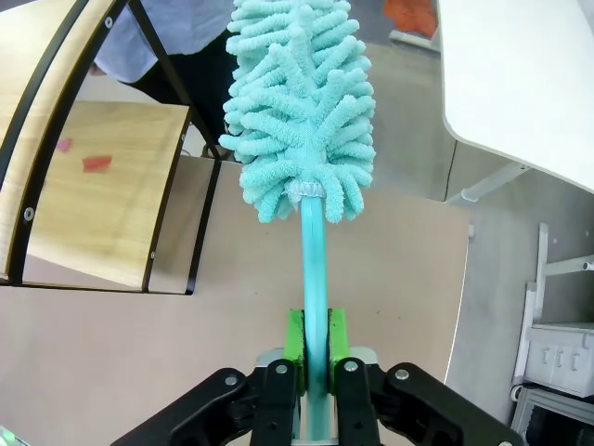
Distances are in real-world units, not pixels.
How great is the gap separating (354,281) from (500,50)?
24.06 inches

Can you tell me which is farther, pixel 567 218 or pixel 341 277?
pixel 567 218

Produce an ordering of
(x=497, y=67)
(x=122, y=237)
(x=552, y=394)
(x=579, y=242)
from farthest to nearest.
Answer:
(x=579, y=242) → (x=552, y=394) → (x=497, y=67) → (x=122, y=237)

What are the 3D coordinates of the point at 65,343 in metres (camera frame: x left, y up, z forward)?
(0.382, -0.187, 0.437)

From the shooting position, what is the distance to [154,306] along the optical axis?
453 millimetres

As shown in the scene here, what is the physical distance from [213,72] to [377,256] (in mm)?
455

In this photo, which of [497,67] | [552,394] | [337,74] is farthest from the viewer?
[552,394]

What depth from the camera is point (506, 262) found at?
4.271 ft

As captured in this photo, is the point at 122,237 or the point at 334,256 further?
the point at 334,256

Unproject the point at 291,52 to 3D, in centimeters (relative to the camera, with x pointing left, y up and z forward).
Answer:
(0.2, 6.9, 11.8)

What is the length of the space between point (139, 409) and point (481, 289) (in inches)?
53.28

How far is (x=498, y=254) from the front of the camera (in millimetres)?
1309

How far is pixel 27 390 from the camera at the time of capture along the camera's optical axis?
0.42 metres

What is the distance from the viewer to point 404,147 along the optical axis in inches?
58.42

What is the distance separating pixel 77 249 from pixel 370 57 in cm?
169.6

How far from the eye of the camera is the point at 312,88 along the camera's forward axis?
0.12m

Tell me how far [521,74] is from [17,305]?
43.95 inches

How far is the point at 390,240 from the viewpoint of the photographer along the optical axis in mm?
476

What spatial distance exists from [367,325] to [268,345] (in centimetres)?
14.2

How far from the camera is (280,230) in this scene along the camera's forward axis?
0.47 meters

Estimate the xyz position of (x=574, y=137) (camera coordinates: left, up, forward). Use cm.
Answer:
(-61.9, 20.6, 53.5)

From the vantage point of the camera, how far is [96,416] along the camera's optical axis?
41.7 centimetres

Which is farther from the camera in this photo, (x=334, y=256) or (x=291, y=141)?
(x=334, y=256)
